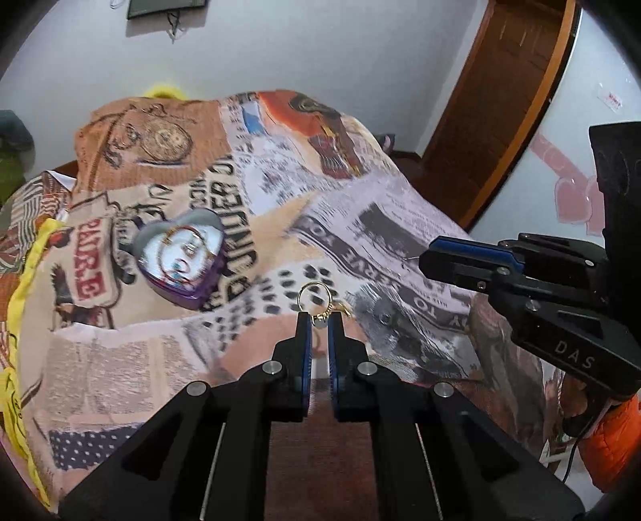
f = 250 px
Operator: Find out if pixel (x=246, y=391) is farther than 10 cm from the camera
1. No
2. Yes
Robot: 1
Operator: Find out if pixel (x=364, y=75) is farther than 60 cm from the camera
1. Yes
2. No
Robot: 1
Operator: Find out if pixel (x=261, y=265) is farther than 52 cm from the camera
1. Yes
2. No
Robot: 2
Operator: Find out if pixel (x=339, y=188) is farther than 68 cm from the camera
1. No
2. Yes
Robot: 1
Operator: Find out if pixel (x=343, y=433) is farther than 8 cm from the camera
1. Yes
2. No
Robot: 1
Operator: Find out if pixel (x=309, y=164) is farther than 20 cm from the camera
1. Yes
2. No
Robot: 1
